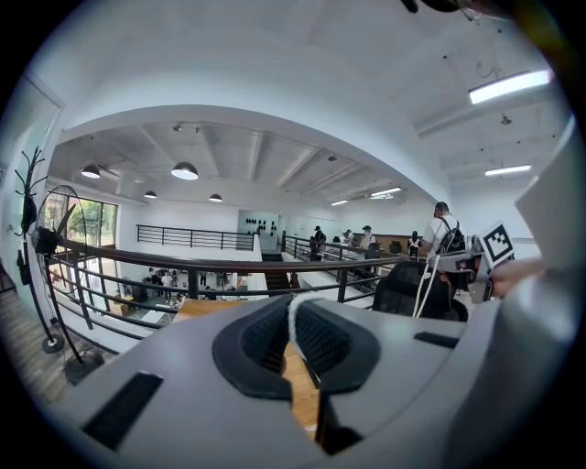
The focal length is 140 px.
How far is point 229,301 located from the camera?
29.97 inches

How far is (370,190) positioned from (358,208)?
1.216 m

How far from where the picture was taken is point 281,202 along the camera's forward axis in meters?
6.620

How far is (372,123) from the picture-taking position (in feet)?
4.540

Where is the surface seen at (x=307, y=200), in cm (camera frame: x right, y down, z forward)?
(81.7, -158.5, 705.5)

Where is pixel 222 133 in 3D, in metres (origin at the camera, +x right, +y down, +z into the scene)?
(-1.824, -2.595, 3.008)

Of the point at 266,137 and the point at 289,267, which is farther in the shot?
the point at 266,137

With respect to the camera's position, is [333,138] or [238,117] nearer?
[238,117]

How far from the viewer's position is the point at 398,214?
4.608 metres

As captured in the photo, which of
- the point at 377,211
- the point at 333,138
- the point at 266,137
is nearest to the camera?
the point at 333,138

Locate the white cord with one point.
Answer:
(291,310)

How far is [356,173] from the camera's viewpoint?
4409mm

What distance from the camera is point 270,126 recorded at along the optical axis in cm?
103.2

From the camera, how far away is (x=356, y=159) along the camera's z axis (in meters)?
1.431

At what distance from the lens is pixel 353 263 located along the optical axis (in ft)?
4.130

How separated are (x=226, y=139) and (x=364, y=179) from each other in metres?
4.880

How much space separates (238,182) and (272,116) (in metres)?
5.589

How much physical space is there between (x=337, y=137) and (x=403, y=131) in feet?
6.263
